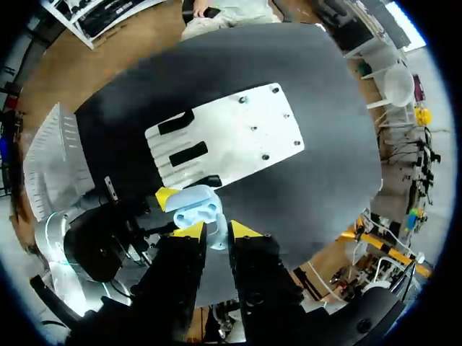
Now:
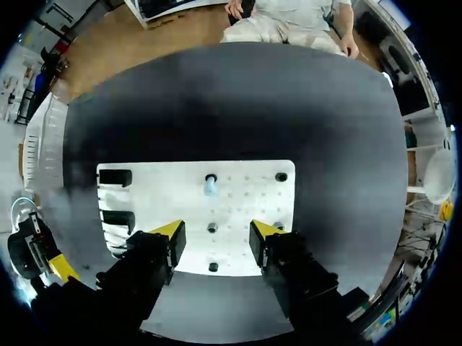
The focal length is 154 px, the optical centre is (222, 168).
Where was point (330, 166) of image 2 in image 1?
[296, 82]
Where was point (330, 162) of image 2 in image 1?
[295, 80]
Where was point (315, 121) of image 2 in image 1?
[278, 62]
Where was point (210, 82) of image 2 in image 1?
[214, 55]
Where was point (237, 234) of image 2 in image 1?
[267, 128]
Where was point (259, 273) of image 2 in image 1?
[292, 153]
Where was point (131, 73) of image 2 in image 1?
[146, 63]
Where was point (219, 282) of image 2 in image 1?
[272, 174]
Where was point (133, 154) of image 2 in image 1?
[178, 109]
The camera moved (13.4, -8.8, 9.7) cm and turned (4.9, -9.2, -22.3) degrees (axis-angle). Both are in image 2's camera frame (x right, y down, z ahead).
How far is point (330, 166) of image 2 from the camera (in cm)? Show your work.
In image 1: (296, 82)
Lens distortion: too large to triangulate
Estimated depth ≈ 17.1 cm
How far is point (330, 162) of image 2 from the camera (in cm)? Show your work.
In image 1: (295, 80)
Lens distortion: too large to triangulate
Estimated depth ≈ 17.1 cm
